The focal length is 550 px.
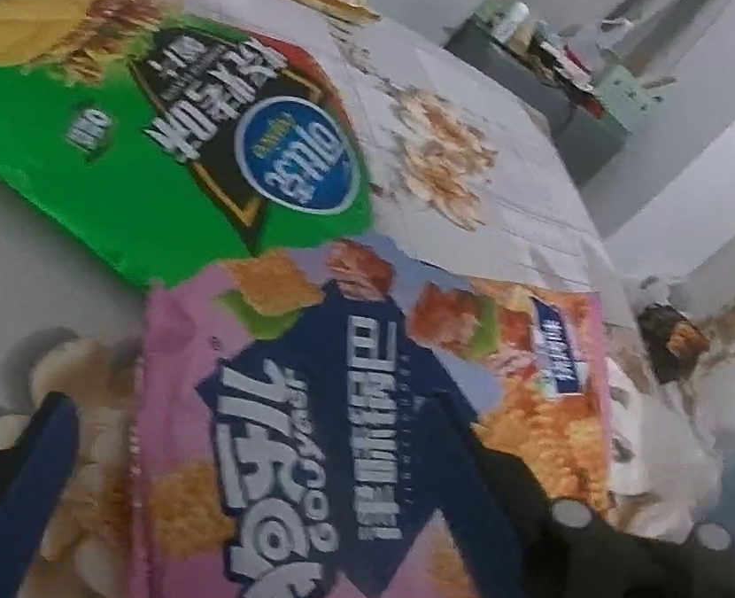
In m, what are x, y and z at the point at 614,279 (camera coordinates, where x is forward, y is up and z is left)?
(0.466, 0.014, -0.229)

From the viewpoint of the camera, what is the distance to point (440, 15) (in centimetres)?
107.0

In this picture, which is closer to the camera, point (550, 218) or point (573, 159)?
point (550, 218)

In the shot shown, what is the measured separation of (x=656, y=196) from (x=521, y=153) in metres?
1.125

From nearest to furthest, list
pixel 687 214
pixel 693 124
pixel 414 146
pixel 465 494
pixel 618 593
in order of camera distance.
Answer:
1. pixel 618 593
2. pixel 465 494
3. pixel 414 146
4. pixel 693 124
5. pixel 687 214

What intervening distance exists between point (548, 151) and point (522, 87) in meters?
0.647

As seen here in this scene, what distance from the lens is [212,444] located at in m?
0.149

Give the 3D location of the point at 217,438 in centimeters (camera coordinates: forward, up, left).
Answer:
(15.1, -4.1, 4.2)

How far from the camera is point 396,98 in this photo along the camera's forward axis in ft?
1.307

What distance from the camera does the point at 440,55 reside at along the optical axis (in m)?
0.536

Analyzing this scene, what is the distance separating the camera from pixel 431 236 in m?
0.311

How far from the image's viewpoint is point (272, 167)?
20.8 cm

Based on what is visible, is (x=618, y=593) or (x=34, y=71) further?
(x=34, y=71)

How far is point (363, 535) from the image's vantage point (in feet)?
0.526

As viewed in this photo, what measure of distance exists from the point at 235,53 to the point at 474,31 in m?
1.030

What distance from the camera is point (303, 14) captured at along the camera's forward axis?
403 millimetres

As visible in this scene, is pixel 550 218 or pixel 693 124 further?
pixel 693 124

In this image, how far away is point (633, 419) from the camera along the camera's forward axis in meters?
0.345

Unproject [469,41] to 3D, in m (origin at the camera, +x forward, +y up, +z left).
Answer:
(1.090, 0.550, -0.248)

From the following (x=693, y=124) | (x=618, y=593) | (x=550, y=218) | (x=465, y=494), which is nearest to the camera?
(x=618, y=593)

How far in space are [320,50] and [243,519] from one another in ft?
1.110

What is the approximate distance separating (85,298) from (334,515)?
10.8 cm

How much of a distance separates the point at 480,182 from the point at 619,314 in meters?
0.167
